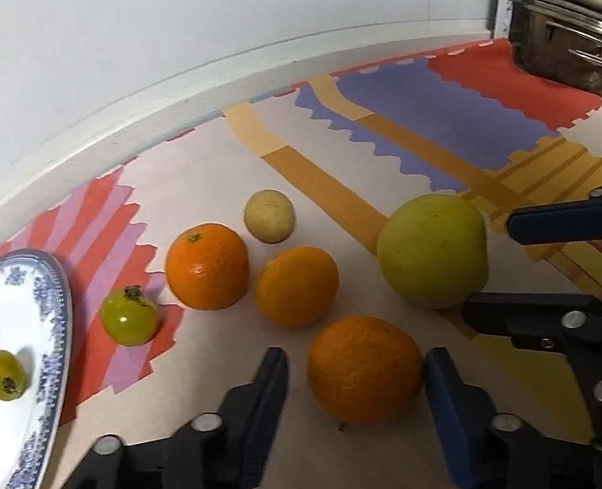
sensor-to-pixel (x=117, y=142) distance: 25.8 cm
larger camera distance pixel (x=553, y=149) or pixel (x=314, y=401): pixel (x=553, y=149)
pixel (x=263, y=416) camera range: 8.6 cm
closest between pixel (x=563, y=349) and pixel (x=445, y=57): pixel (x=563, y=349)
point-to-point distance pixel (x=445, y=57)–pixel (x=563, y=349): 40.4 cm
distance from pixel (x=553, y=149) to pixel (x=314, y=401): 27.4 cm
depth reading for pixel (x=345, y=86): 32.2 cm
